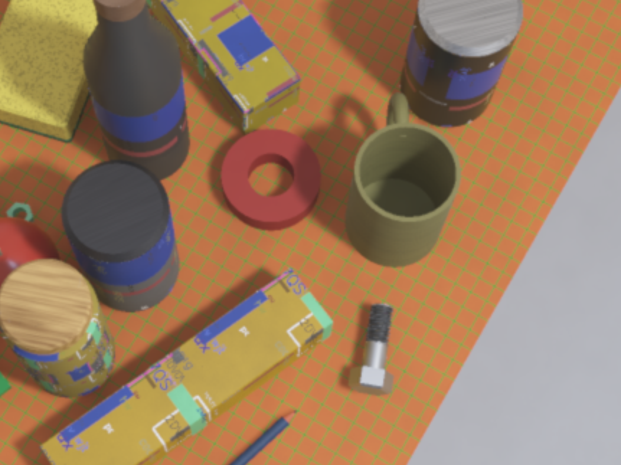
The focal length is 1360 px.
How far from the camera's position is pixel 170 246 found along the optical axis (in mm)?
854

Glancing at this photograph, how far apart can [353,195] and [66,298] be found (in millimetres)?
201

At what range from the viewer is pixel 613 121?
1661 mm

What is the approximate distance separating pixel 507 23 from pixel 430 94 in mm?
85

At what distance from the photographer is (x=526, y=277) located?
5.230ft

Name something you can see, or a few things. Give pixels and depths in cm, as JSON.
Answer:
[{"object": "bolt", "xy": [375, 354], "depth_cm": 89.6}, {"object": "bottle", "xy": [134, 74], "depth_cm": 80.1}, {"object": "can", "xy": [123, 233], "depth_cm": 80.9}]

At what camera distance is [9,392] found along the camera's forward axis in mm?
898

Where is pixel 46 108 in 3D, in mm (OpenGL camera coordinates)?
(-182, 86, -930)

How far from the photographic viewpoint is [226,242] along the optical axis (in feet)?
3.076

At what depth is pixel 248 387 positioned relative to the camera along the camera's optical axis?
88.2 centimetres

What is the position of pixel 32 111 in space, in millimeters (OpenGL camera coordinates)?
(-192, 84, -929)

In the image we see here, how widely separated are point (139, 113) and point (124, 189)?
51mm

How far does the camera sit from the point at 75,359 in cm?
80.7

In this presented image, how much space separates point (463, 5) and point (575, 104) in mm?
156

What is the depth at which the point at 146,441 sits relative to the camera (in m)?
0.853
